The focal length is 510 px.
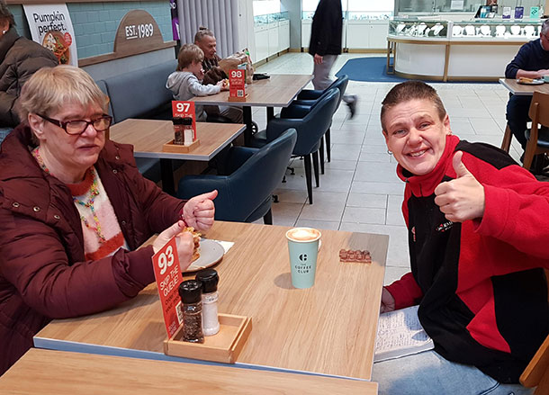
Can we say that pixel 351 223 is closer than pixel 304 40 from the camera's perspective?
Yes

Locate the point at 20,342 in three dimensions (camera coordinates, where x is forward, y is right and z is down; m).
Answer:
(1.55, -0.77, 0.44)

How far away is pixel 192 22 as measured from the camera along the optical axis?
719 centimetres

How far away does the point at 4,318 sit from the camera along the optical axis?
152cm

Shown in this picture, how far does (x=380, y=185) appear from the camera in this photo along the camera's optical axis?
4.79 m

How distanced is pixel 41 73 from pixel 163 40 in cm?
514

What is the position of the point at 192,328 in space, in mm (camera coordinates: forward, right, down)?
(1213, -194, 310)

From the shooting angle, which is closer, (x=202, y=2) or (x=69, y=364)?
(x=69, y=364)

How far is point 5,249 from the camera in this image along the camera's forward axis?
1.41 m

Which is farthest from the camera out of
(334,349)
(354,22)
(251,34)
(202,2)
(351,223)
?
(354,22)

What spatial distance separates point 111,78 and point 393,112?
3.97 m

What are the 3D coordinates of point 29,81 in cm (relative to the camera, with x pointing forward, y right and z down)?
(163, -78, -37)

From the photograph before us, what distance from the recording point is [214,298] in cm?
123

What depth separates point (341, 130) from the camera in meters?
6.74

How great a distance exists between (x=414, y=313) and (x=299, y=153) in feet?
8.77

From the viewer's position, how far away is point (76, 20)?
4668 millimetres

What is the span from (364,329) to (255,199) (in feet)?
5.29

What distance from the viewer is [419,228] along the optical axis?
62.9 inches

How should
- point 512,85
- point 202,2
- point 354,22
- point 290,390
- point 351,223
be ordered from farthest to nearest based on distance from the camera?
point 354,22, point 202,2, point 512,85, point 351,223, point 290,390

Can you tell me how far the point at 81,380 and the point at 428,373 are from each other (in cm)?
93

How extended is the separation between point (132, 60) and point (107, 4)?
71 centimetres

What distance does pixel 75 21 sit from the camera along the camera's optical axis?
465cm

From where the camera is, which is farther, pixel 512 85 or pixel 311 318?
pixel 512 85
